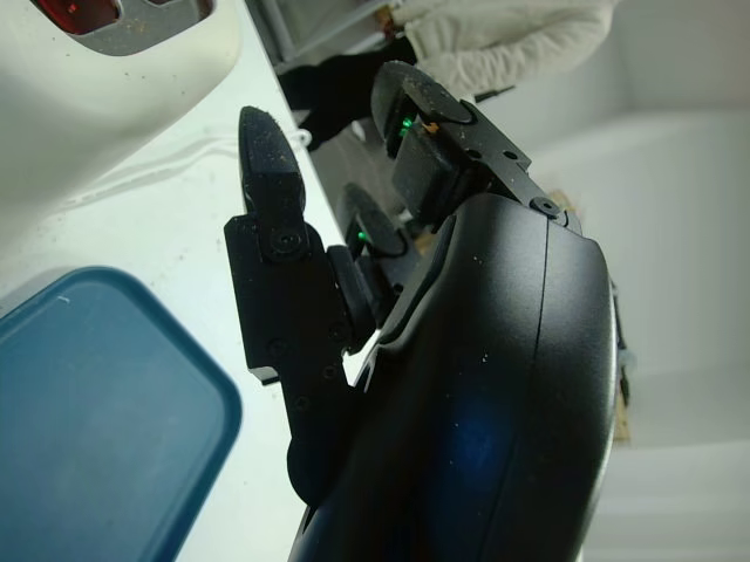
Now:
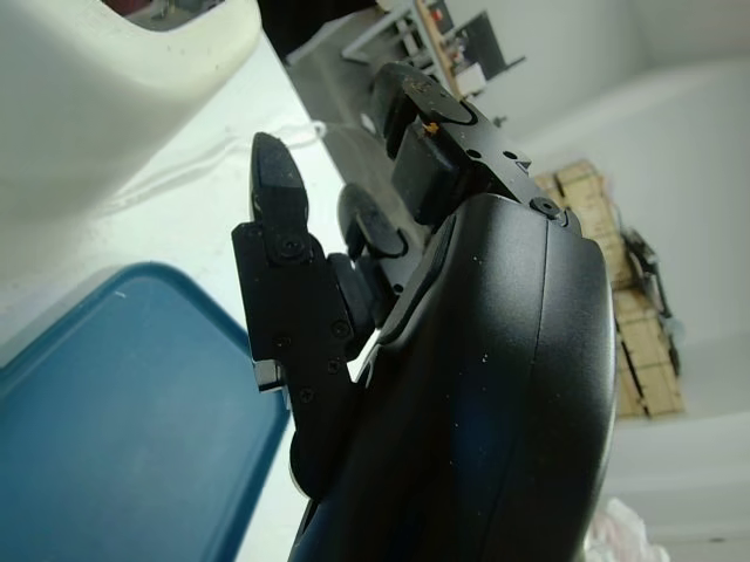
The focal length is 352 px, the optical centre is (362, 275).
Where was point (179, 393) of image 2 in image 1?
[119, 408]
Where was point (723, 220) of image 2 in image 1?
[682, 262]
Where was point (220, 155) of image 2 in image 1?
[195, 155]
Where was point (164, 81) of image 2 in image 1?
[115, 110]
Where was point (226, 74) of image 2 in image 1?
[191, 100]
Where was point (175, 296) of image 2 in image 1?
[126, 304]
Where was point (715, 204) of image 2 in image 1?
[676, 246]
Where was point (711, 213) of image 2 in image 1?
[672, 254]
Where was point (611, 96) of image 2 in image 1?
[591, 133]
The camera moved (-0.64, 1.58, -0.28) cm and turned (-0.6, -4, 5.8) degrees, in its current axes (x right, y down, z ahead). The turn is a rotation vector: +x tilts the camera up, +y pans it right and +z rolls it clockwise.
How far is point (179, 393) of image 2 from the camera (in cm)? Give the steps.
Match in image 1: (119, 408)
Lens distortion: small
With the camera's turn undone = (119, 408) rotated by (0.6, 4, -5.8) degrees = (168, 420)
Parallax in y = 420 - 393 = 27 px
Pixels from centre = 420 - 275 = 145 px
Depth = (focal length * move down - pixels from centre * move ahead) / parallax = (352 * 1.58 - 145 * (-0.28)) / 27 = (556.16 - (-40.6)) / 27 = 596.76 / 27 = 22.1 cm
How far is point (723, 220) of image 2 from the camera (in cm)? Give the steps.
Match in image 1: (682, 262)
Lens distortion: too large to triangulate
Depth ≈ 280.4 cm
